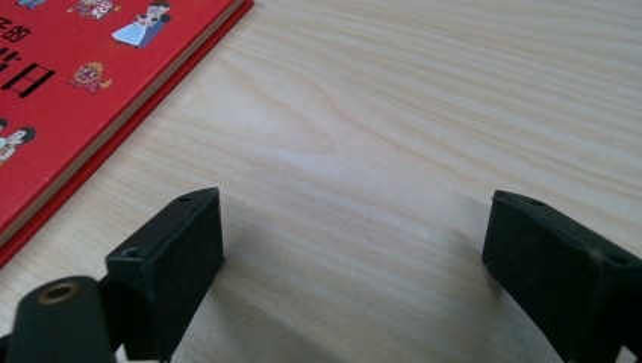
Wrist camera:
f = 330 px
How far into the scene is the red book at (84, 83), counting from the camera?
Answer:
Around 122 millimetres.
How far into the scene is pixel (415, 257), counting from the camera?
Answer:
Around 101 millimetres.
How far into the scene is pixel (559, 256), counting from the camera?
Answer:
Around 63 millimetres.
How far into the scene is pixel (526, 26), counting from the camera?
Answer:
Around 155 millimetres.
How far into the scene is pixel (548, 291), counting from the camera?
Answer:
Around 66 millimetres.
